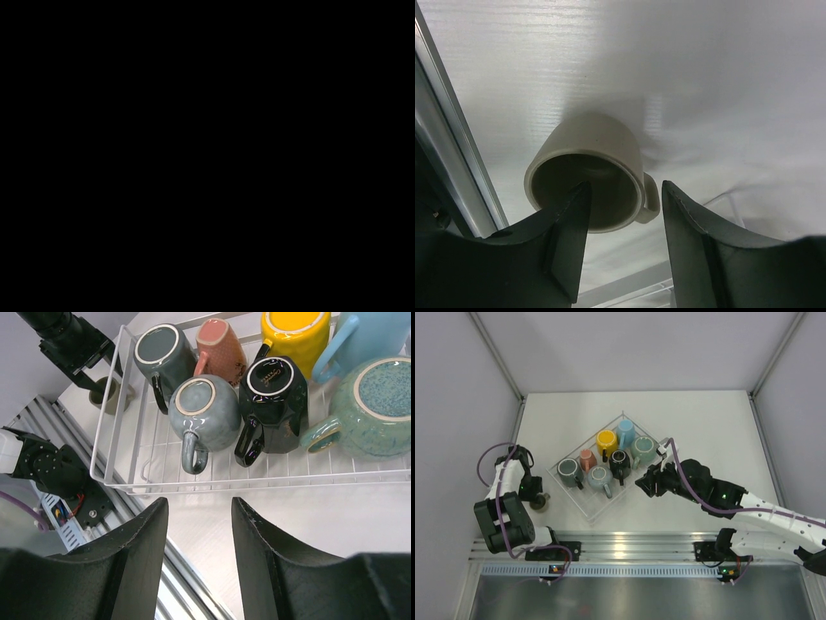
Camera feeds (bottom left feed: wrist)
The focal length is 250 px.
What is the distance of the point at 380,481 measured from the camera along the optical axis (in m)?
0.330

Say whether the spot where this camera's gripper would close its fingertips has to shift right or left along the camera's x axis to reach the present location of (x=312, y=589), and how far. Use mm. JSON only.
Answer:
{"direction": "right", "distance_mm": 24}

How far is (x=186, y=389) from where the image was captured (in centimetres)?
31.8

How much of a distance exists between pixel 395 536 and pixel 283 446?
0.179m

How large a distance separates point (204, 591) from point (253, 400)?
0.897 ft

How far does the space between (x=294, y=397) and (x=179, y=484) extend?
201 mm

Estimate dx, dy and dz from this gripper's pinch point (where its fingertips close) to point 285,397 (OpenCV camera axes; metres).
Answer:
(0.083, -0.090, 0.101)

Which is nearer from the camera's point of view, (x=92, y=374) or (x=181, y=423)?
(x=181, y=423)

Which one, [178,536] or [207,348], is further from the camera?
[178,536]

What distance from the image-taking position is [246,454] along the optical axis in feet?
1.082

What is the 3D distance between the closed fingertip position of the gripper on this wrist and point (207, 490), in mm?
258

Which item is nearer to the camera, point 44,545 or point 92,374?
point 44,545

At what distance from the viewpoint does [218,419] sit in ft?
0.983

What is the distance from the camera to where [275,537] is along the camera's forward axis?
0.087 m

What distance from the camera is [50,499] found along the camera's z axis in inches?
20.19

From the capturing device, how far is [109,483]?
35.0cm

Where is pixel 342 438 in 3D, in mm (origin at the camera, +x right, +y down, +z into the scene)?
(150, -32, 274)

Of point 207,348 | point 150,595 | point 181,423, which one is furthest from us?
point 207,348

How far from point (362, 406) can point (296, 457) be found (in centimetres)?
14.2

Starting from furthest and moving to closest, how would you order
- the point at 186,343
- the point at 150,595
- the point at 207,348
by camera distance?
the point at 186,343 → the point at 207,348 → the point at 150,595

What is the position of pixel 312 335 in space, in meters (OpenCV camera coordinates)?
(0.126, -0.157, 0.294)

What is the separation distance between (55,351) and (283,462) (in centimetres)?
39.0

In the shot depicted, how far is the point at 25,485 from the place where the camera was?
1.805 ft

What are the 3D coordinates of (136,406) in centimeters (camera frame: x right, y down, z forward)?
(-14.1, -12.7, 51.4)

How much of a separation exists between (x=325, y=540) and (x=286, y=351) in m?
0.250

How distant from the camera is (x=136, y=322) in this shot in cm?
60.1

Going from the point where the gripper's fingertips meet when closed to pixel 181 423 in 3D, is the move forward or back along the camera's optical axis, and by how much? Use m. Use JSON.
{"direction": "forward", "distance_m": 0.162}
